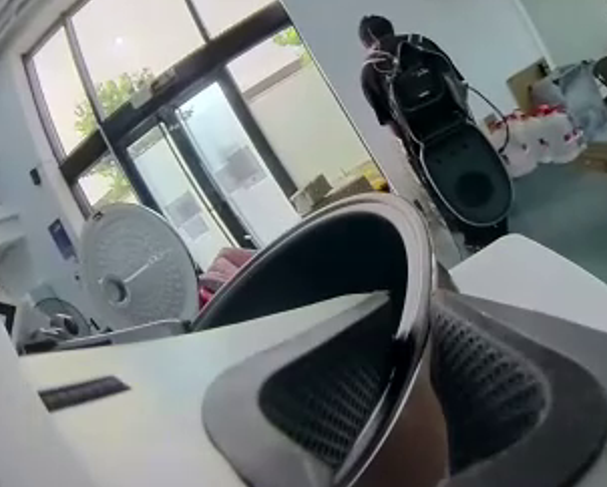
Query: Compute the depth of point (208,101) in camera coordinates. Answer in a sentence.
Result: I'd estimate 323 cm.
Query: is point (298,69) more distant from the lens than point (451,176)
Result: yes
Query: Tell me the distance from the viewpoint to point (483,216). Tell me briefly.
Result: About 113 cm.
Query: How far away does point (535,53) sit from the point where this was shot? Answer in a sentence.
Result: That's 218 cm.
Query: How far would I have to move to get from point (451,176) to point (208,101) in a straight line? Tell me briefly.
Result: 296 cm
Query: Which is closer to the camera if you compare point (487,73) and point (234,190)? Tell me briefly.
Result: Going with point (487,73).
